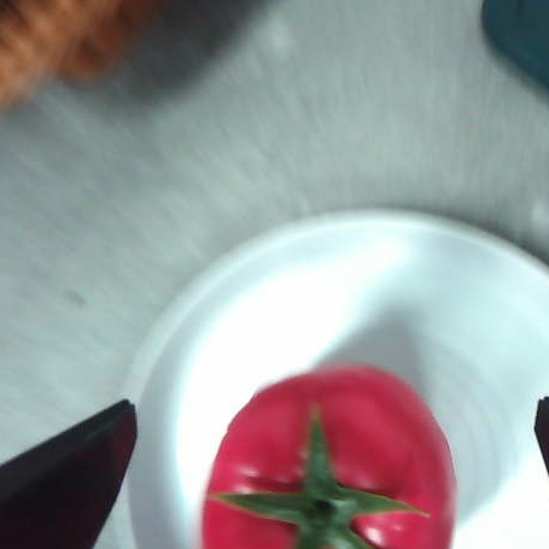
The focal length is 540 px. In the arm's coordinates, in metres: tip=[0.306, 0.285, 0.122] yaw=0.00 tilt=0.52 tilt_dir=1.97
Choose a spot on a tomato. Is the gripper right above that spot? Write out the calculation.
Tomato: at (330, 474)
Going straight down, the gripper lands at: (359, 404)
Offset right in the picture ~ -0.006 m
Offset up in the picture ~ -0.017 m
Picture right, in the arm's axes = (cos(yaw), sin(yaw)) = (cos(0.00), sin(0.00)) = (1.000, 0.000)
Picture up, in the arm's axes = (-sin(yaw), cos(yaw)) = (0.000, 1.000)
Move = offset right * picture right + offset up * picture up = -0.006 * (1.000, 0.000) + (-0.017) * (0.000, 1.000) = (-0.006, -0.017) m
Goal = tip + move = (0.306, 0.285) + (-0.006, -0.017) = (0.300, 0.268) m
Length of the move = sqrt((-0.006)**2 + (-0.017)**2) = 0.018 m
Lined up (within 0.02 m)? 0.018 < 0.02, so yes
